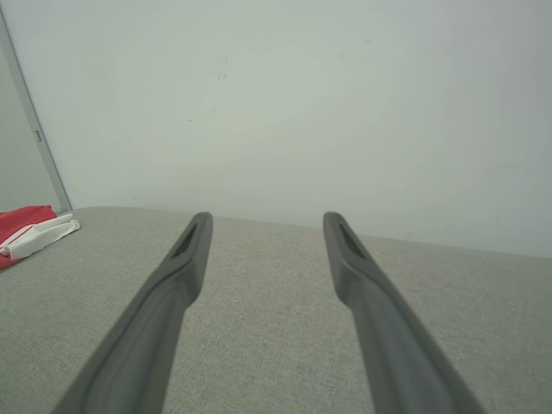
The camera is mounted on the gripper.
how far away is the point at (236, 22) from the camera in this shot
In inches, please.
21.8 inches
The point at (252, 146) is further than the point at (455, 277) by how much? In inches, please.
12.6 inches
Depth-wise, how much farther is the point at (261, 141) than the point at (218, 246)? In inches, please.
8.8 inches
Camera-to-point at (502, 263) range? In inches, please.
13.9 inches
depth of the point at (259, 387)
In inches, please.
8.6 inches
